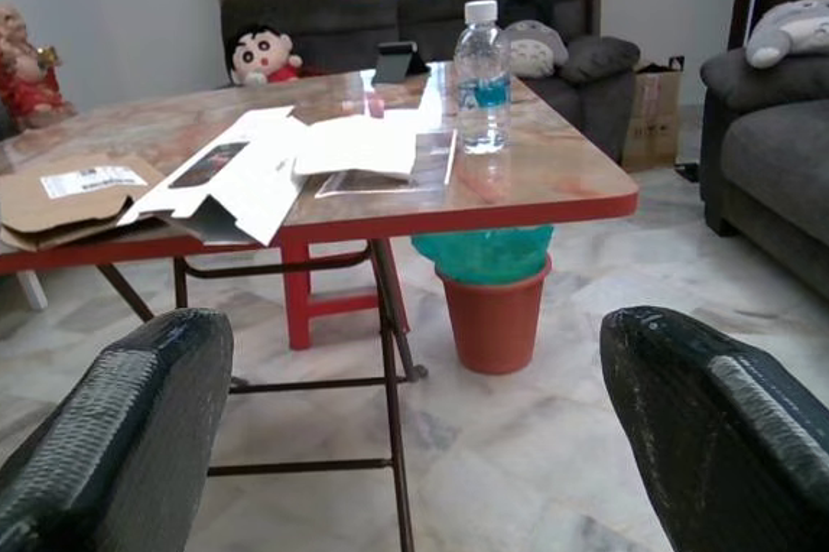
> Check this for me: is the bottle narrower than 4 in?
Yes
> Looking through the camera, how would the white cap at pixel <478, 10> have to move, left/right, up/down and forward/back, to end up at the bottle at pixel <481, 52>? In inches, please. Use signs: + is right and up and forward.
(0.2, -1.4, 0.3)
